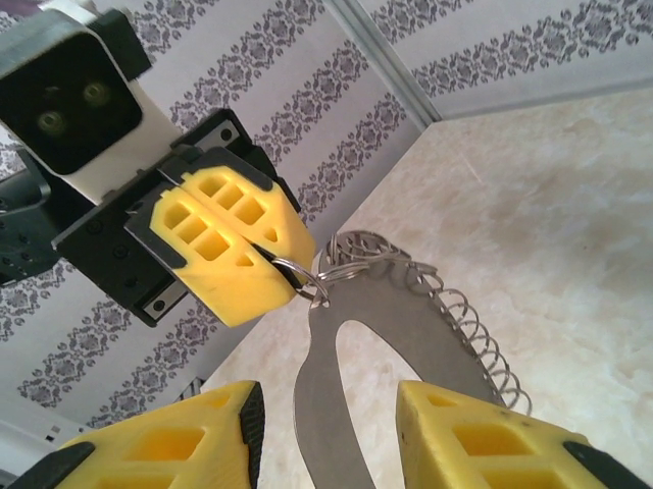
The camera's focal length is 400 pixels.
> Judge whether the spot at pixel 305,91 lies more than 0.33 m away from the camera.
Yes.
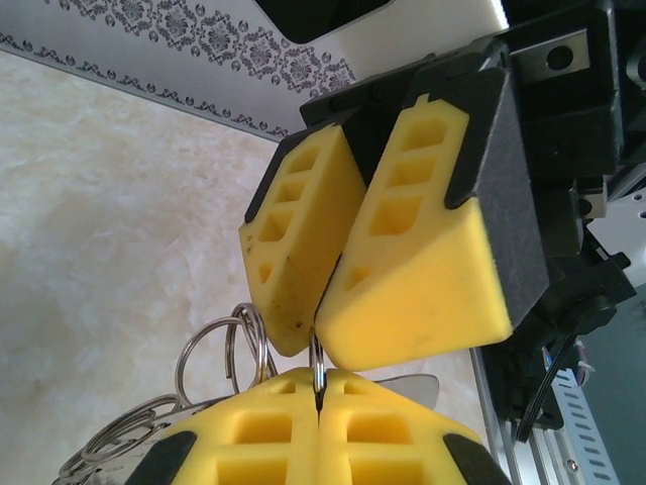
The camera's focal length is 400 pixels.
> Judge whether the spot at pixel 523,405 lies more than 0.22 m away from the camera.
Yes.
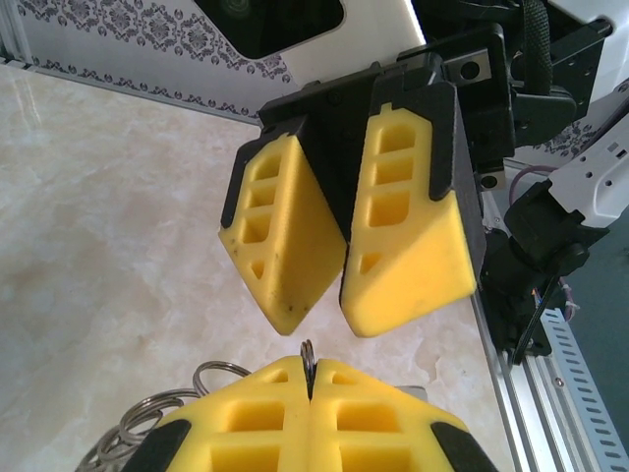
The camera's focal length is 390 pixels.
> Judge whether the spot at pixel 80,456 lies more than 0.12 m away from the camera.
Yes.
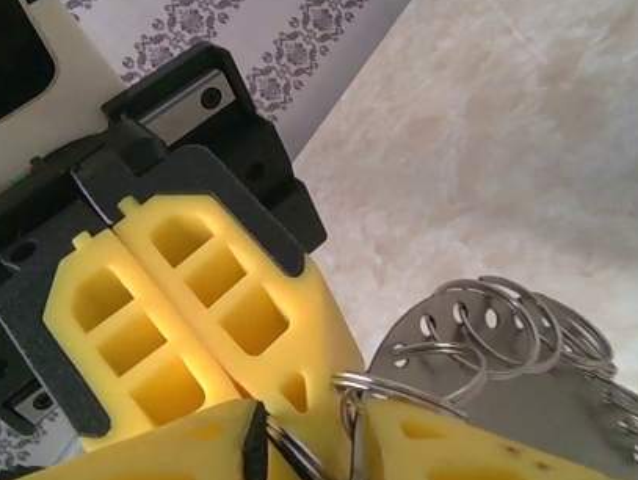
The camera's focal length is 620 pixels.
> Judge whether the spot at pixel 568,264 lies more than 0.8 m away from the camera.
No.
